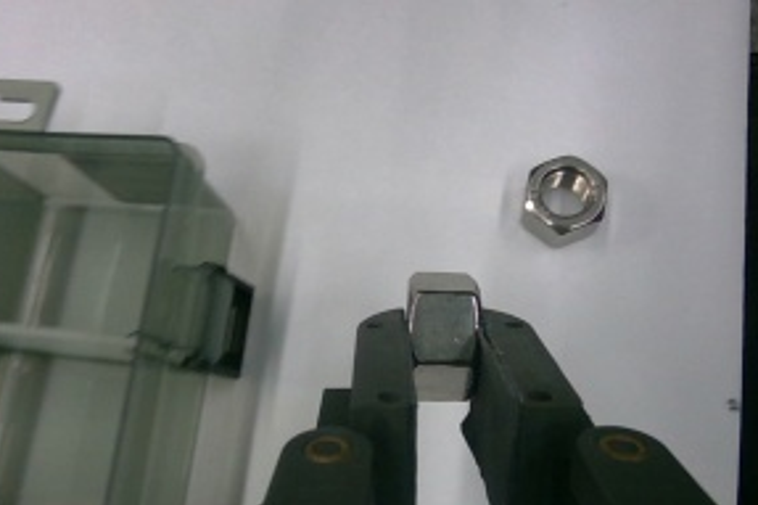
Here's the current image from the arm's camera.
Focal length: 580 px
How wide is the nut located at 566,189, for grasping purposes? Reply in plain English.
Around 2.1 centimetres, I'd say.

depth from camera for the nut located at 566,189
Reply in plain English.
I'd estimate 16.0 centimetres.

